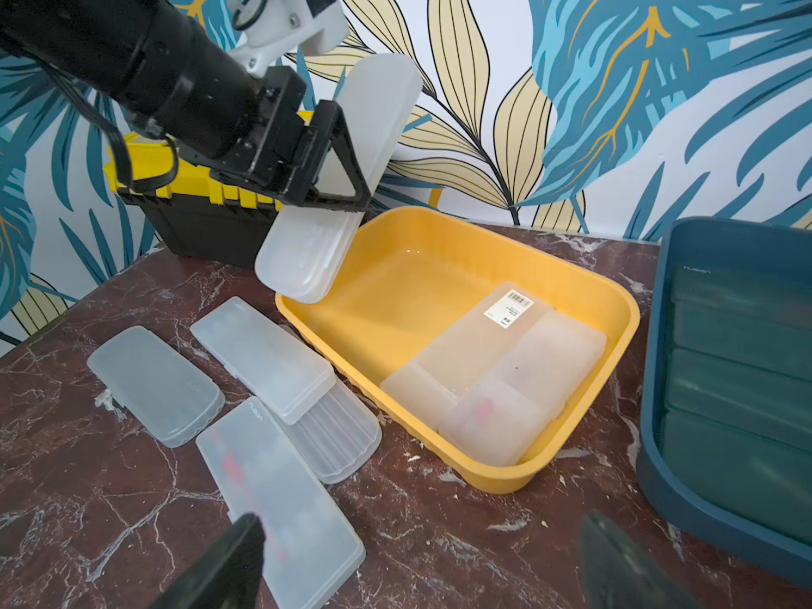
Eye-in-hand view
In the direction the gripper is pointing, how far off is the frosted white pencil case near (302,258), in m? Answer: 0.253 meters.
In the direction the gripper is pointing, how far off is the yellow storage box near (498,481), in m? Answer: 0.128 meters.
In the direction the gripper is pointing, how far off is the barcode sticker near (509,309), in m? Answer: 0.328 meters.
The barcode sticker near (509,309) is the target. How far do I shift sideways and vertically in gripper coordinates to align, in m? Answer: Right by 0.102 meters, then down by 0.092 meters.
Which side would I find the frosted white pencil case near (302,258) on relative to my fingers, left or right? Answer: Left.
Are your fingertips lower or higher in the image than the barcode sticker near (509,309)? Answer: Lower.
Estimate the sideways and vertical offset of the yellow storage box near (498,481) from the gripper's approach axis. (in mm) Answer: Right by 56 millimeters, then down by 127 millimeters.
